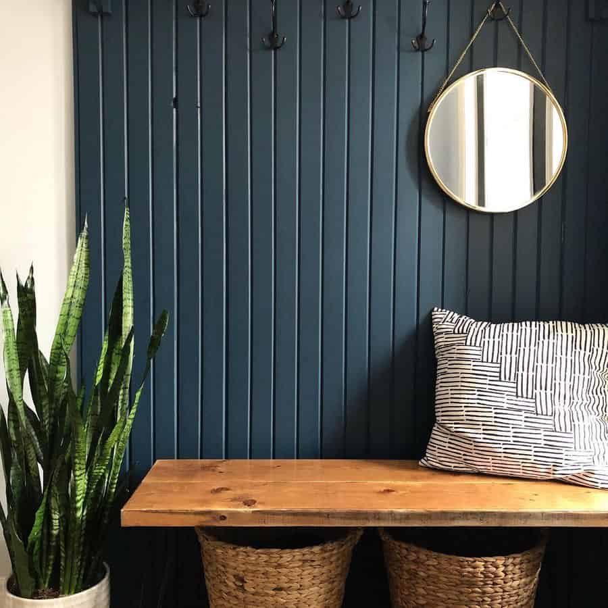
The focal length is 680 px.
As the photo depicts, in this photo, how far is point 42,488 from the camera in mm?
2031

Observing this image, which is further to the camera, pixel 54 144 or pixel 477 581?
pixel 54 144

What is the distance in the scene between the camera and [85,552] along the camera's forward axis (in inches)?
73.3

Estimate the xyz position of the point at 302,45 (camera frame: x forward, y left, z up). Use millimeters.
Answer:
(2125, 5, 808)

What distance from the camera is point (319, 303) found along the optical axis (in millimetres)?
2162

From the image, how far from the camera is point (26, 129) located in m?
2.13

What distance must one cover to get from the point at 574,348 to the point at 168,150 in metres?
1.37

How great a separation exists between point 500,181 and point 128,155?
1167 mm

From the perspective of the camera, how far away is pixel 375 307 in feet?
7.10

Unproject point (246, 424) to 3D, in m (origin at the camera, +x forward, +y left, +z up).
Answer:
(2.17, 0.18, -0.38)

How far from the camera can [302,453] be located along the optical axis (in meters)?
2.18

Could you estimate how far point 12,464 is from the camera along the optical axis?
1.81 metres

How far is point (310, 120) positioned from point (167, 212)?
534mm

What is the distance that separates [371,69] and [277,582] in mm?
1532

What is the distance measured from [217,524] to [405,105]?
1.37 meters

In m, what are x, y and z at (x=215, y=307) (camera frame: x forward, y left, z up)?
(2.16, 0.28, -0.01)

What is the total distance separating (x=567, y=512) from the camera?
1675 millimetres

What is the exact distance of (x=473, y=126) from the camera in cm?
211

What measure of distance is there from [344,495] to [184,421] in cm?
63

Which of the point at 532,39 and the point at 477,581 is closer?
the point at 477,581
